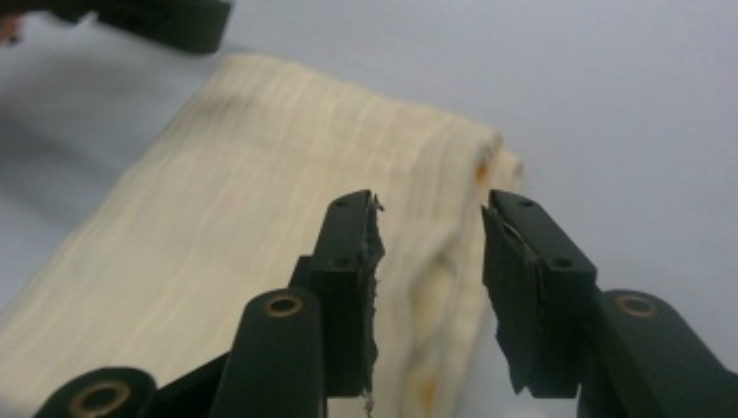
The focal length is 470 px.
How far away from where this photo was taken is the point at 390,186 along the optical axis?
0.185 meters

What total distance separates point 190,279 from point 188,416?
0.124 meters

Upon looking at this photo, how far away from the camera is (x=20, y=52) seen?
0.278 m

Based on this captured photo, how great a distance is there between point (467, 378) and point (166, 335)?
0.104 meters

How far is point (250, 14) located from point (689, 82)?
0.232m

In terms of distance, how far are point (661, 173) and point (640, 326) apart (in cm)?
14.3

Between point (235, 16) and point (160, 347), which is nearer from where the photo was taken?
point (160, 347)

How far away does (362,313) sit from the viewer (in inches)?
2.99

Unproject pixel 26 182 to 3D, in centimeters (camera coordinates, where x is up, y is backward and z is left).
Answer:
(1.2, -22.0, 15.6)

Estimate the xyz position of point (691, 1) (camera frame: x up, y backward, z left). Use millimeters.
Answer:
(108, -231, -167)

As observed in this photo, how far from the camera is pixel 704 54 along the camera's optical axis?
21.0cm

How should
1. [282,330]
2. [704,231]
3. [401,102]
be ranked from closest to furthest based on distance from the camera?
[282,330]
[704,231]
[401,102]

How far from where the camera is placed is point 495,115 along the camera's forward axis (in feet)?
0.673

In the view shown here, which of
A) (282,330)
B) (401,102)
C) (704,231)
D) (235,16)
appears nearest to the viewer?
(282,330)

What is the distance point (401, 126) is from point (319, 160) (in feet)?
0.125

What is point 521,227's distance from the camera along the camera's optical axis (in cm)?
8.5

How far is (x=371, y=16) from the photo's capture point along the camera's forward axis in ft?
0.848

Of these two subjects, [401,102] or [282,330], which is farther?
[401,102]

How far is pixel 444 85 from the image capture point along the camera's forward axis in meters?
0.220

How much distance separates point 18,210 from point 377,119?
16.3cm

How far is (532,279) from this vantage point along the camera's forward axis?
0.074 m

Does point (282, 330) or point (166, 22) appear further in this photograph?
point (166, 22)

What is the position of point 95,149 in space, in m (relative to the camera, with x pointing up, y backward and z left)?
(0.028, -0.226, 0.129)
